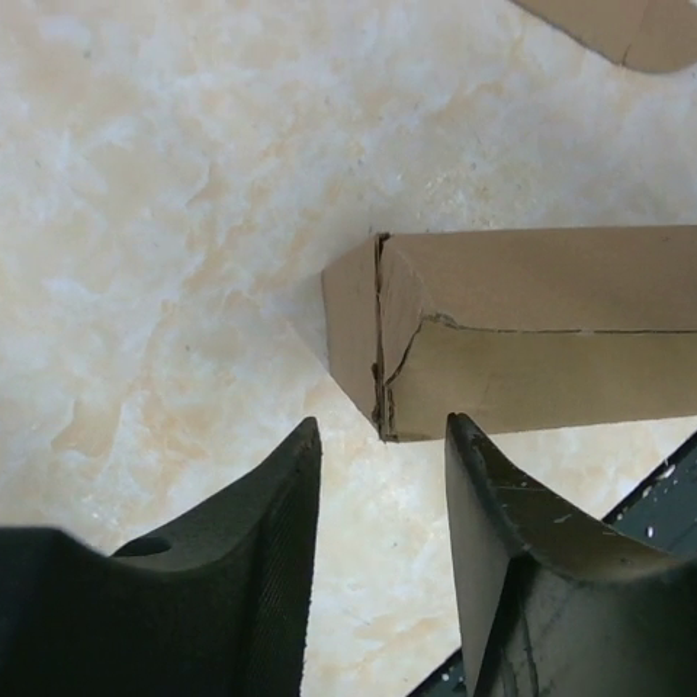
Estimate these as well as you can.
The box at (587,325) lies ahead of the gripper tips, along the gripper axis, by 1.4 cm.
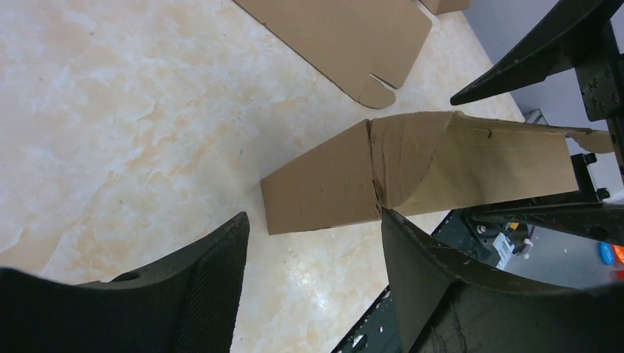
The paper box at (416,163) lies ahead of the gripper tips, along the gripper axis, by 2.9 cm.
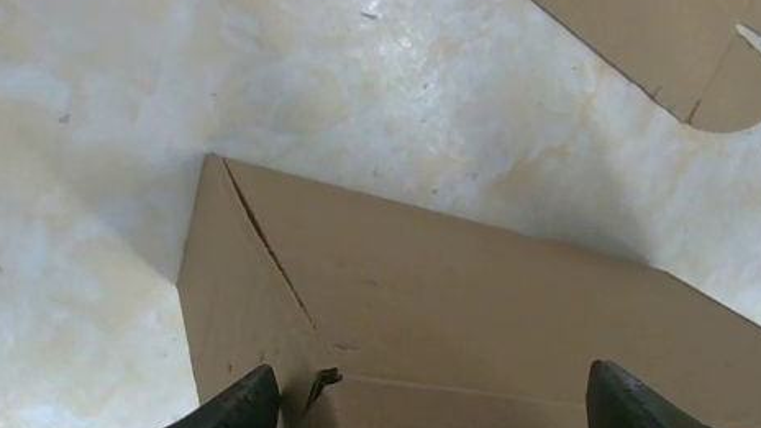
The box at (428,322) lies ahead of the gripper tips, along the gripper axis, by 3.6 cm.
